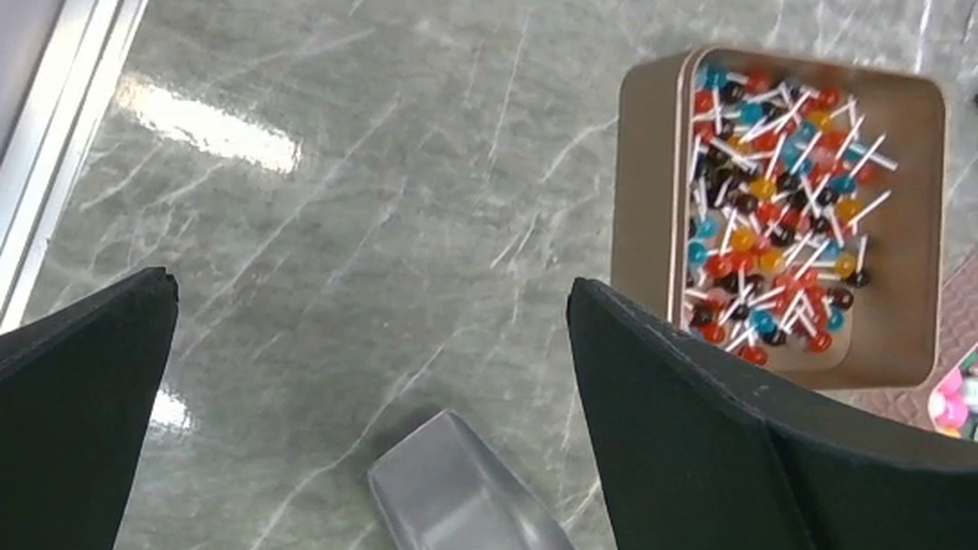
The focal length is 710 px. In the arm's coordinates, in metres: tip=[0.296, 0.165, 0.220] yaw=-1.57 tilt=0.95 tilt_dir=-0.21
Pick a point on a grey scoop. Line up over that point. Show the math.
Grey scoop: pixel (478, 541)
Spot straight below the gripper: (268, 255)
Error right in the image ≈ 0.116 m
Error up in the image ≈ -0.155 m
Image right, in the arm's axes = (cos(yaw), sin(yaw)) = (cos(-1.57), sin(-1.57)) = (0.001, -1.000)
Image up, in the arm's axes = (-sin(yaw), cos(yaw)) = (1.000, 0.001)
Move = error right · image right + error up · image up = 0.116 · (0.001, -1.000) + (-0.155) · (1.000, 0.001) = (-0.155, -0.116) m
New position = tip + move = (0.296, 0.165) + (-0.155, -0.116) = (0.141, 0.049) m
Distance to move = √((-0.155)² + (-0.116)²) = 0.194 m
Lined up already (within 0.02 m)? 0.194 ≥ 0.02, so no
